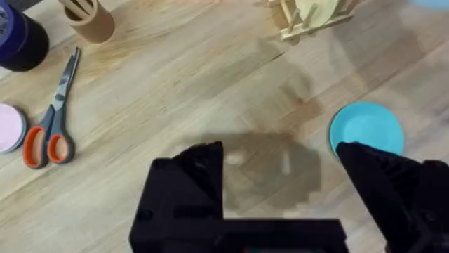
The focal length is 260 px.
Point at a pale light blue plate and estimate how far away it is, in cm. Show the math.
Position in the image: (365, 124)
Edges: (330, 128), (401, 128)
Size in pixels = 401 - 330 = 71 px
Actual size ≈ 11.2 cm
Distance = focal length · actual size / size in pixels = 260 · 11.2 / 71 = 41.0 cm
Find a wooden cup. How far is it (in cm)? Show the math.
Position in the image: (95, 28)
Edges: (73, 27), (111, 17)
Size in pixels = √((111 - 73)² + (27 - 17)²) = 39 px
Actual size ≈ 6.4 cm
Distance = focal length · actual size / size in pixels = 260 · 6.4 / 39 = 42.7 cm
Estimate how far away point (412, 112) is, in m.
0.414
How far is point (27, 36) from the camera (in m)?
0.394
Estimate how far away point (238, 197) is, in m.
0.402
